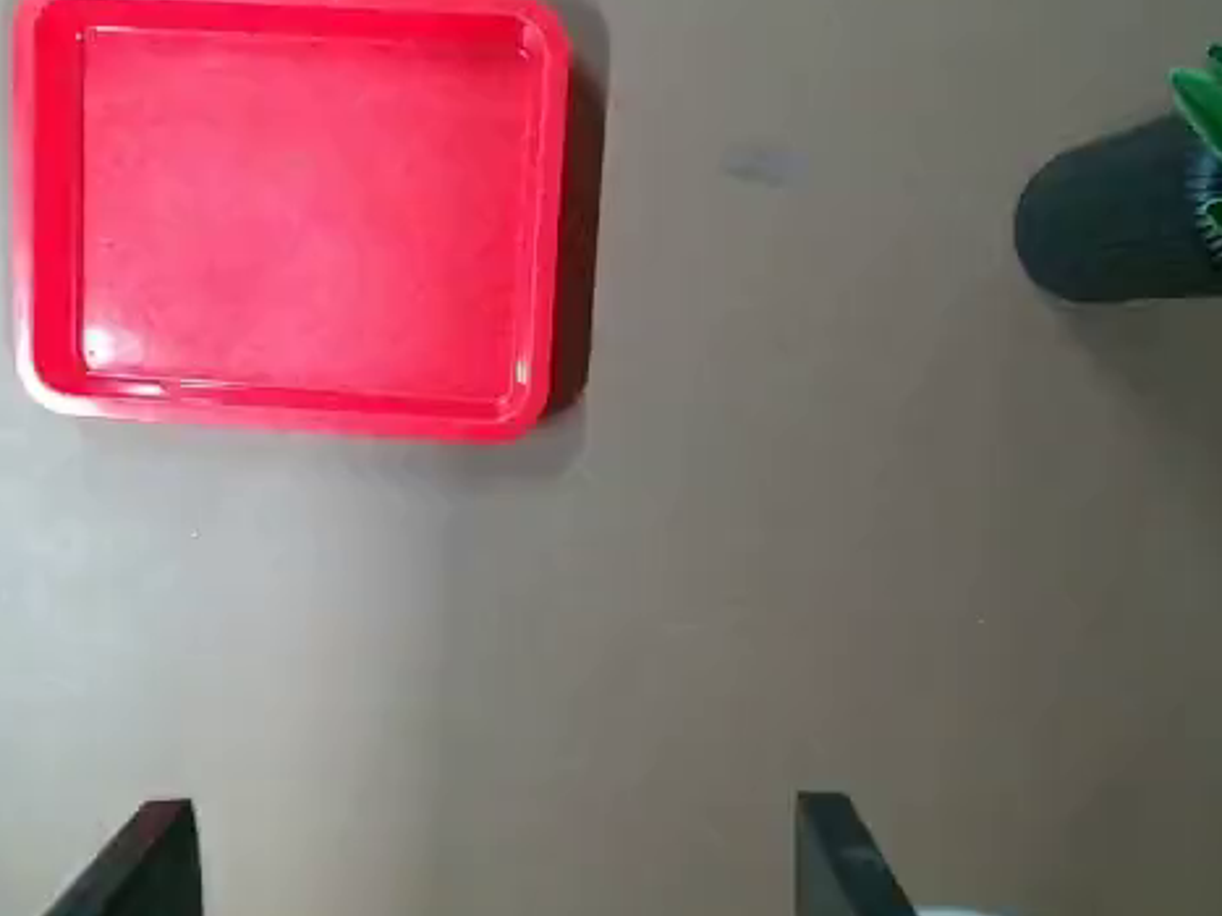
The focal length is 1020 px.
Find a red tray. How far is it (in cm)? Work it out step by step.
Pixel: (286, 184)
Edge pixels: (17, 188), (555, 219)
Size in the image = sqrt((555 - 17)^2 + (219 - 188)^2) = 539 px
True size ≈ 32.6 cm
Depth = focal length * true size / size in the image = 1020 * 32.6 / 539 = 61.7 cm
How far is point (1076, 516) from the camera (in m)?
0.639
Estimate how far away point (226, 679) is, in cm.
67.4
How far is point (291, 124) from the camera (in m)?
0.626
